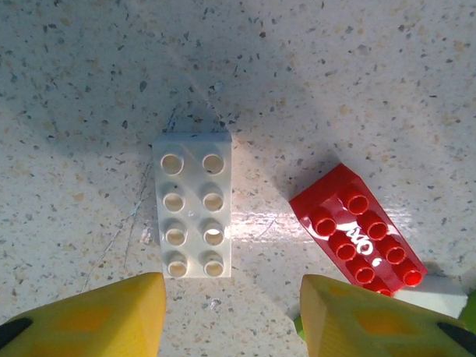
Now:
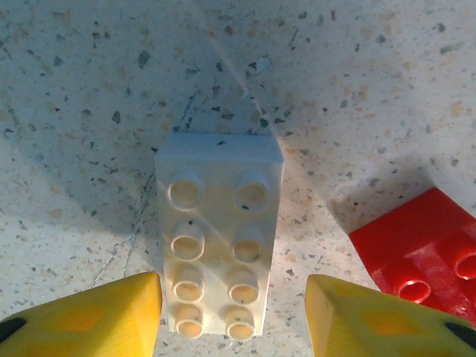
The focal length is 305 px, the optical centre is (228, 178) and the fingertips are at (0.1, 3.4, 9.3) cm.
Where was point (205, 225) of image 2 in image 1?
[185, 188]
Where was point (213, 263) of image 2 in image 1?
[191, 216]
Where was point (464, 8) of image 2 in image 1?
[333, 50]
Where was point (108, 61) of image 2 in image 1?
[120, 88]
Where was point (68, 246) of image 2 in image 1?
[86, 223]
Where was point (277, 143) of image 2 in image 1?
[230, 135]
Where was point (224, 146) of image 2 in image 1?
[196, 137]
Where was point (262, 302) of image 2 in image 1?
[228, 247]
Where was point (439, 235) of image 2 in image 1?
[339, 187]
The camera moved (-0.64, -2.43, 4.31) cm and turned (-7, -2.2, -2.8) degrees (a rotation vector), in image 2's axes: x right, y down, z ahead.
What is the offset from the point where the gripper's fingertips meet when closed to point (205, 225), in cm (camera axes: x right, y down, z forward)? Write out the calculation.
Same point in image 1: (185, 188)
Lens distortion: small
Corrected for the turn = (185, 188) rotated by (7, 2.2, 2.8) degrees = (197, 149)
Shift in y = 149 − 225 = -76 px
Pixels from centre = 149 − 178 = -29 px
Depth = (focal length × move down − pixels from centre × move ahead) ÷ shift = (305 × (-2.43) − (-29) × 4.31) ÷ (-76) = (-741.15 − (-124.99)) ÷ (-76) = -616.16 ÷ (-76) = 8.1 cm
Right of the camera = (x − centre x) × depth ÷ focal length = (205 − 228) × 8.1 ÷ 305 = -0.6 cm
Down from the camera = (y − centre y) × depth ÷ focal length = (225 − 178) × 8.1 ÷ 305 = 1.2 cm
From the fingertips = (right, down, depth) − fingertips = (-0.6, 1.2, 8.1) − (0.1, 3.4, 9.3) = (-0.7, -2.2, -1.2) cm
Between the fingers? no
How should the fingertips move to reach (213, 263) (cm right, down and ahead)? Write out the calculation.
Same point in image 1: (191, 216)
Lens distortion: small
Corrected for the turn = (191, 216) rotated by (7, 2.2, 2.8) degrees = (202, 177)
Shift in y = 177 − 263 = -86 px
Pixels from centre = 177 − 178 = -1 px
Depth = (focal length × move down − pixels from centre × move ahead) ÷ shift = (305 × (-2.43) − (-1) × 4.31) ÷ (-86) = (-741.15 − (-4.31)) ÷ (-86) = -736.84 ÷ (-86) = 8.6 cm
Right of the camera = (x − centre x) × depth ÷ focal length = (213 − 228) × 8.6 ÷ 305 = -0.4 cm
Down from the camera = (y − centre y) × depth ÷ focal length = (263 − 178) × 8.6 ÷ 305 = 2.4 cm
From the fingertips = (right, down, depth) − fingertips = (-0.4, 2.4, 8.6) − (0.1, 3.4, 9.3) = (-0.5, -1.0, -0.7) cm
Between the fingers? maybe
